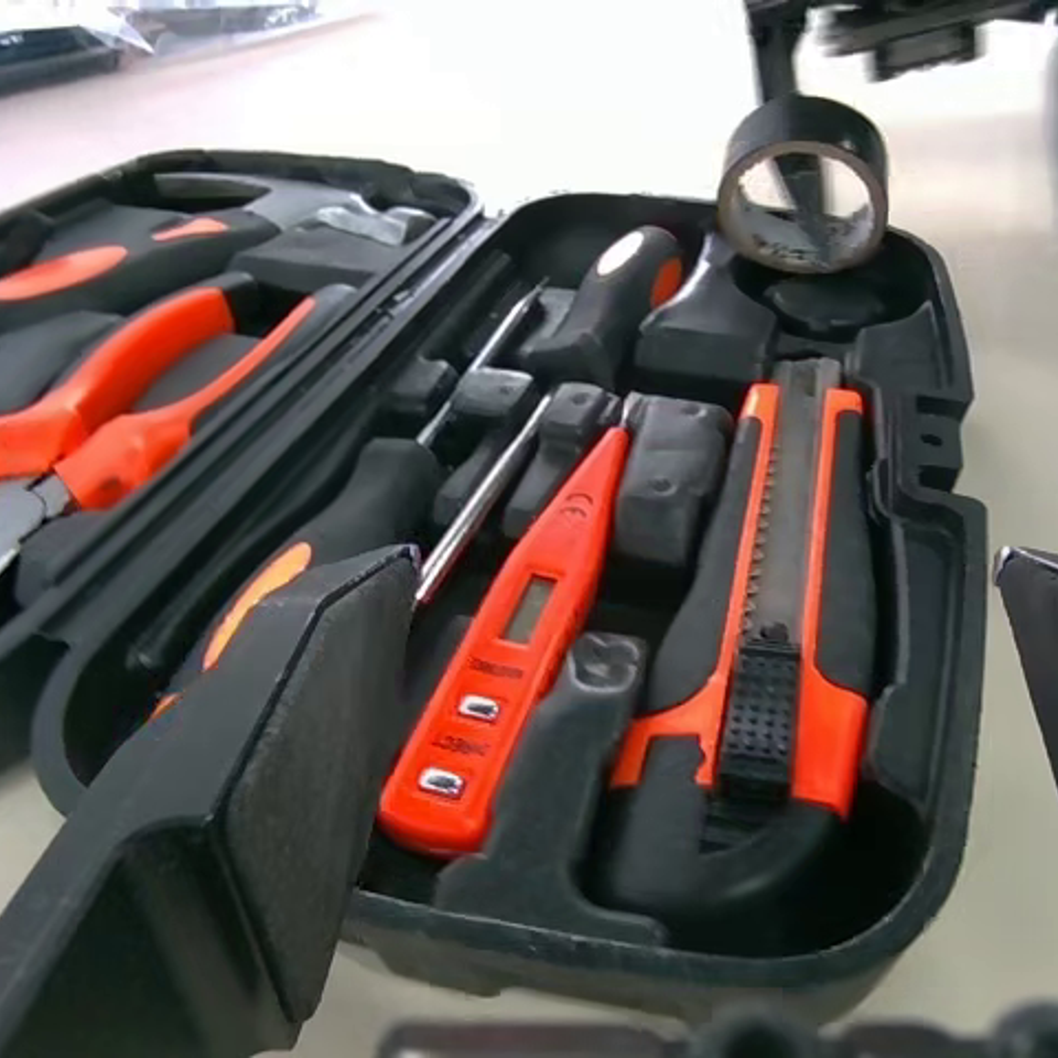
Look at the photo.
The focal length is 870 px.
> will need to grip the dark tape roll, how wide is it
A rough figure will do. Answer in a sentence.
The breadth of the dark tape roll is about 4 centimetres.
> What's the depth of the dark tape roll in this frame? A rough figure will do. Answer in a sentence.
The dark tape roll has a depth from the camera of 23 centimetres.
